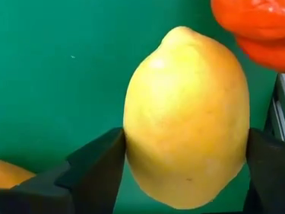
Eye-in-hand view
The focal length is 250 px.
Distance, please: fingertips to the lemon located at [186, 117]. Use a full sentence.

The straight-line distance between the gripper tips and the lemon located at [186, 117] is 27 mm.

